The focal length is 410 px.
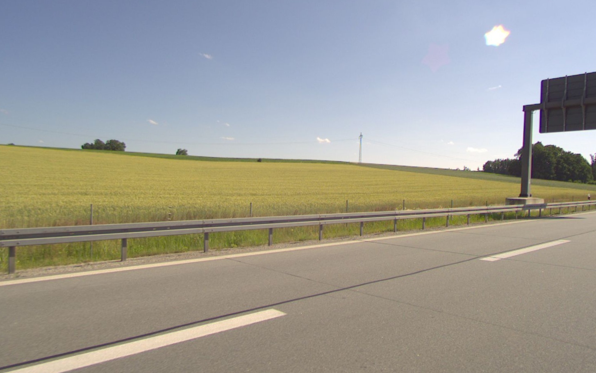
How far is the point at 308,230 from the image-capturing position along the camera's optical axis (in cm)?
1551

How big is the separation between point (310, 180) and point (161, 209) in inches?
2097

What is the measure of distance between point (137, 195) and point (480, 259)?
93.1ft

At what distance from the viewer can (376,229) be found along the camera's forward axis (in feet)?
55.4

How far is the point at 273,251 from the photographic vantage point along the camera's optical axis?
977cm

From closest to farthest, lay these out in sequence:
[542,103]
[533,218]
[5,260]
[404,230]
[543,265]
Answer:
[543,265], [5,260], [404,230], [533,218], [542,103]

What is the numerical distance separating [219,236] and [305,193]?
110 feet

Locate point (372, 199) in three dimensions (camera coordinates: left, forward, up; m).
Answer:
(-7.68, 42.37, -1.31)

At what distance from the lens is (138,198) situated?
29490 millimetres

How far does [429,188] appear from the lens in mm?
63844

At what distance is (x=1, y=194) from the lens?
86.8 feet

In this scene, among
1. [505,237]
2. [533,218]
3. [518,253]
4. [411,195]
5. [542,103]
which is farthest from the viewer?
[411,195]

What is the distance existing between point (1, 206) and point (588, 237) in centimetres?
2660

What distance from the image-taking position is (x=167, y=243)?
11.2m

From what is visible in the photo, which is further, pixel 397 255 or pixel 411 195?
pixel 411 195

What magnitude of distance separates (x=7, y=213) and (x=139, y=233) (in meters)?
16.7

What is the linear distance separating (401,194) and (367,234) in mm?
38228

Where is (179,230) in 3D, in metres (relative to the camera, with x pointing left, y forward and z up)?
(2.74, 9.36, -0.99)

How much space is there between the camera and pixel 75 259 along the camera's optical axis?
9246mm

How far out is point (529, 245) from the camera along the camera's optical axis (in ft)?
37.2

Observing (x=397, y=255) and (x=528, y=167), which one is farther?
(x=528, y=167)

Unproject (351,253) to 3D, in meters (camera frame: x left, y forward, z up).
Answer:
(-1.26, 9.73, -1.54)
